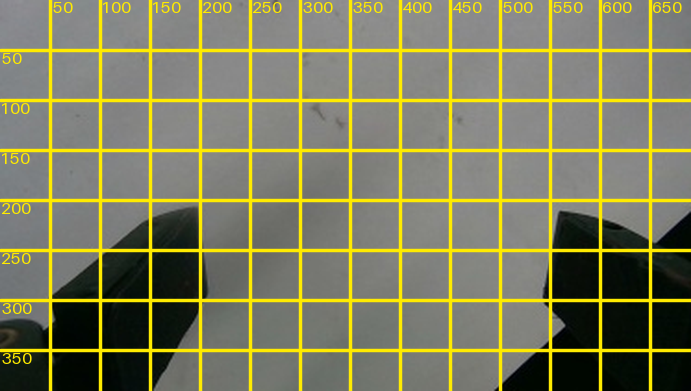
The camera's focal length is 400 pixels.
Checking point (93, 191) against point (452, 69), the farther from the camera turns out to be point (452, 69).
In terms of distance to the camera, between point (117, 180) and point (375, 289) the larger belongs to point (375, 289).
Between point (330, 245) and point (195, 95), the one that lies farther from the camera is point (330, 245).
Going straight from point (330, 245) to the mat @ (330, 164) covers 4.0 centimeters.
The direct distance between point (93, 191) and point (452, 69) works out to 17.3 centimeters.
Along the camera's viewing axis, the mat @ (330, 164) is 19.0 centimeters out.
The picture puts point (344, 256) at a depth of 20.0 centimeters.
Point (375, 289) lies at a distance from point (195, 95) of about 12.7 centimeters.
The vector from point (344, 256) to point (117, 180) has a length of 10.7 centimeters.
